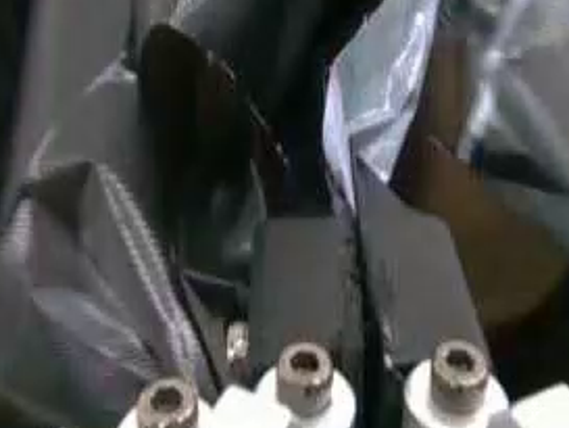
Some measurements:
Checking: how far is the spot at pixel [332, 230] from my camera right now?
Roughly 0.114 meters
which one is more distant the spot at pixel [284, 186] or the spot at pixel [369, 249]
The spot at pixel [284, 186]
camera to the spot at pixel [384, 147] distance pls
Roughly 0.131 meters
